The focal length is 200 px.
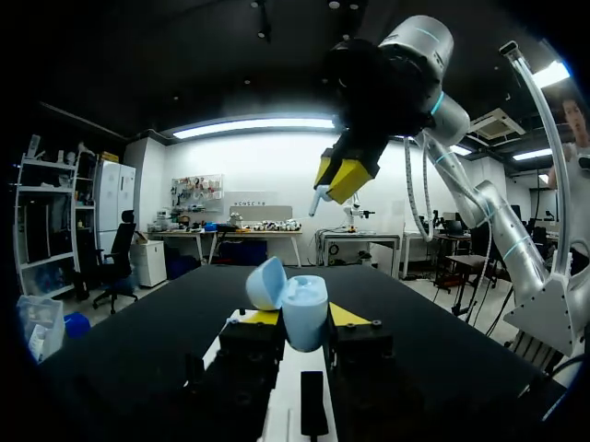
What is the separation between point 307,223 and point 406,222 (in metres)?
1.782

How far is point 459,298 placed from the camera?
80.8 centimetres

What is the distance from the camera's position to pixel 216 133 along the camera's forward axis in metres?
3.018

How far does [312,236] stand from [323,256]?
2.346 ft

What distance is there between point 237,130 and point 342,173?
142.89 inches

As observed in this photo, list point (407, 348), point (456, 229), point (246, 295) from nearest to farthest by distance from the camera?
point (407, 348)
point (246, 295)
point (456, 229)

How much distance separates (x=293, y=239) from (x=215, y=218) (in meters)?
1.474

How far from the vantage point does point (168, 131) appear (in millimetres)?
2684

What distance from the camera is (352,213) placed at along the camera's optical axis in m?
2.659

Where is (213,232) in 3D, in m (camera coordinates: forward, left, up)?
(2.508, 1.336, -0.009)

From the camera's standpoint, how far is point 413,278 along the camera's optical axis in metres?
2.786

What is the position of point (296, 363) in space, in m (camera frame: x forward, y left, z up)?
(0.204, 0.015, -0.165)

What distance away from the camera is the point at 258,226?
9.338 feet

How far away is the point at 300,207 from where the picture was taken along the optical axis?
312.9 centimetres

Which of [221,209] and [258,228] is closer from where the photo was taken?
[258,228]

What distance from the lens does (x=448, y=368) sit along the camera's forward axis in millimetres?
156

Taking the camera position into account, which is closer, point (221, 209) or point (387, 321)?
point (387, 321)

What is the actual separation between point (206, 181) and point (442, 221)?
406.2cm

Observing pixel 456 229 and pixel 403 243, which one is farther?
pixel 403 243

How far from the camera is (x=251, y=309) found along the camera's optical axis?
365 mm

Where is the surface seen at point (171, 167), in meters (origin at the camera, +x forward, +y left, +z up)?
(3.004, 2.707, 1.286)

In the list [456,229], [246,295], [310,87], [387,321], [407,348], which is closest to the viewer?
[407,348]

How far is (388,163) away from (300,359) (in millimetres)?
3595
